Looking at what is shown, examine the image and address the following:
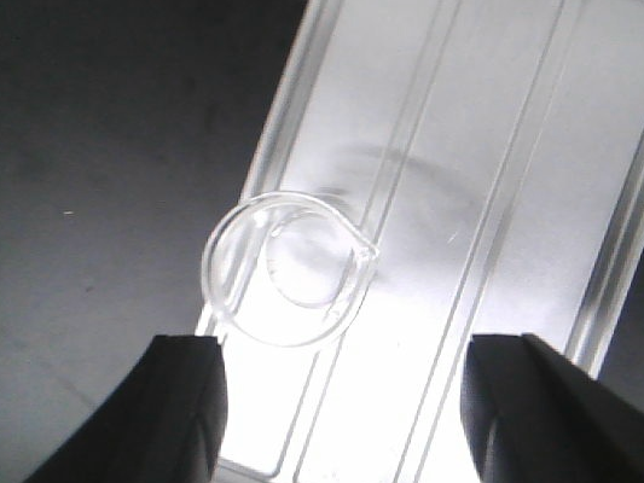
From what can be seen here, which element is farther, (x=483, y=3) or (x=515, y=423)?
(x=483, y=3)

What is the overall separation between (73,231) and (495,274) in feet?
0.574

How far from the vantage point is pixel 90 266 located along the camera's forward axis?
253mm

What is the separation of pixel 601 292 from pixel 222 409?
174mm

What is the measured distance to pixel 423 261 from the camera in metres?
0.241

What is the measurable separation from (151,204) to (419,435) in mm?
145

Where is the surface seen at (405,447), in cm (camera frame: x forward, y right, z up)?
(24.5, 3.4, -8.3)

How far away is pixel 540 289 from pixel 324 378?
94mm

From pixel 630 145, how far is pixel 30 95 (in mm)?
246

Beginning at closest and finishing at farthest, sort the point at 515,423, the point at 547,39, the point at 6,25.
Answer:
the point at 515,423 → the point at 547,39 → the point at 6,25

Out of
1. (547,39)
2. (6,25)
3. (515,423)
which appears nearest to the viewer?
(515,423)

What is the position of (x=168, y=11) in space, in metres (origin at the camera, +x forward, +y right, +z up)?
(0.250, -0.064, 0.096)

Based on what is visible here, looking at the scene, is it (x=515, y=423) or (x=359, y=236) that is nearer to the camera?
(x=515, y=423)

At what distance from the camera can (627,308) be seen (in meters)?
0.234

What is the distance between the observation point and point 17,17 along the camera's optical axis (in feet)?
0.844

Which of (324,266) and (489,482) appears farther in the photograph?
(324,266)

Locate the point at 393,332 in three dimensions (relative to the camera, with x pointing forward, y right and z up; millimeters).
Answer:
(243, 29, -37)

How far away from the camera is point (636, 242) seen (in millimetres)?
230

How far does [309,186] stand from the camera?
24.2 centimetres

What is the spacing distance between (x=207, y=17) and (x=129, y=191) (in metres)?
0.079

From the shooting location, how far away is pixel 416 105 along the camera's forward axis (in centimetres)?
23.9

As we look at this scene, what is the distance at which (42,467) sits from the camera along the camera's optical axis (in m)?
0.079

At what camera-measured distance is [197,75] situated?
0.815ft
